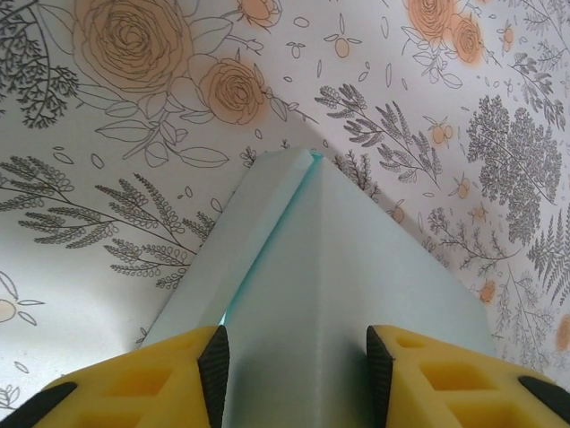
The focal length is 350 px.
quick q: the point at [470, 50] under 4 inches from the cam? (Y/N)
N

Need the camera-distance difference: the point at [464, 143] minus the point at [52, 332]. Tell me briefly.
The gap is 4.5 inches.

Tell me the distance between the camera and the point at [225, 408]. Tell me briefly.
The depth is 3.4 inches.

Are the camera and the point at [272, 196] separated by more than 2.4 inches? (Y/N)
Y

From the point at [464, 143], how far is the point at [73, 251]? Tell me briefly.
Estimated: 9.3 inches.

